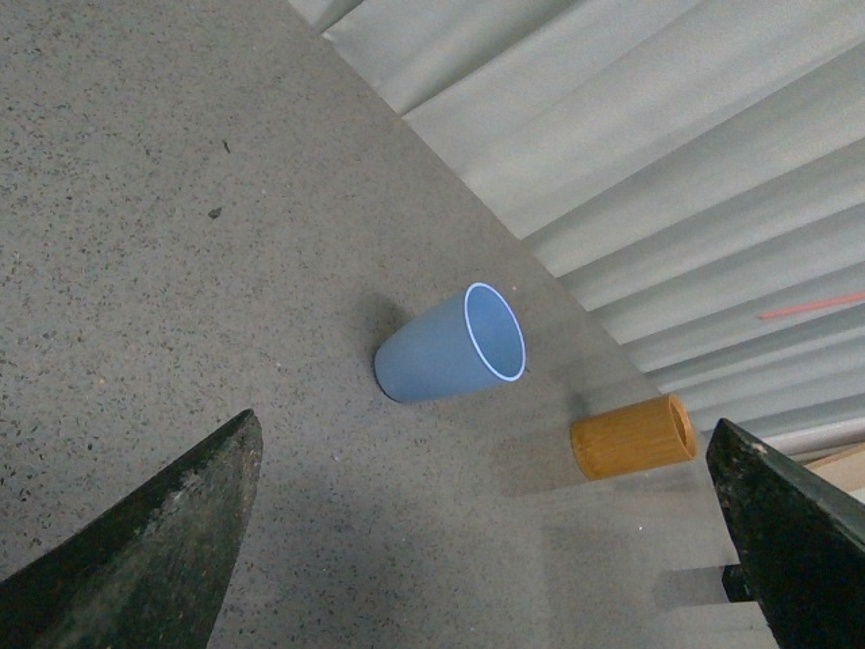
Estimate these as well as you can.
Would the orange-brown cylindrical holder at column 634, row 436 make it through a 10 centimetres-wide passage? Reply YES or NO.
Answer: YES
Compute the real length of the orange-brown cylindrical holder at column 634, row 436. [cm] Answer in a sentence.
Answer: The true length of the orange-brown cylindrical holder at column 634, row 436, not its pixel size, is 14.4 centimetres.
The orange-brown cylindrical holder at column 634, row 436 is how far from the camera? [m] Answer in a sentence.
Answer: The camera sees the orange-brown cylindrical holder at column 634, row 436 at a depth of 0.628 metres.
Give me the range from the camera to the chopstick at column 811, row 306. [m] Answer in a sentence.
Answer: The distance from the camera to the chopstick at column 811, row 306 is 0.861 metres.
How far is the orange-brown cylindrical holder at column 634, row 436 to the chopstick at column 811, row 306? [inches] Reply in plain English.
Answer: Straight-line distance, the orange-brown cylindrical holder at column 634, row 436 to the chopstick at column 811, row 306: 18.6 inches.
